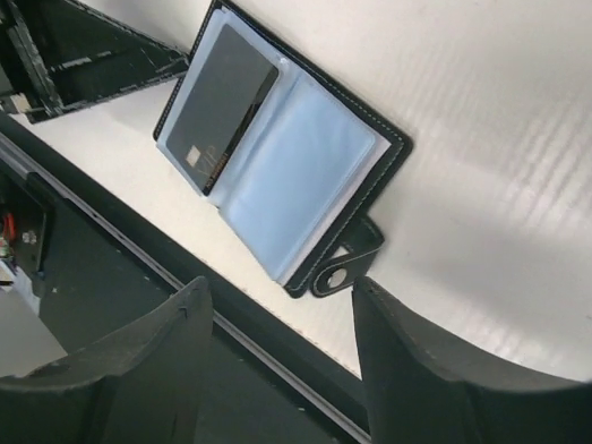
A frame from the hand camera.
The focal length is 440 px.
If the grey credit card at <236, 78> and the card holder at <293, 159> were each packed in a box cut exactly to size, which box would the grey credit card at <236, 78> go into, the smaller box or the bigger box?

the smaller box

Would a negative result for the width of the grey credit card at <236, 78> minus the width of the card holder at <293, 159> indicate a calculation mistake?

no

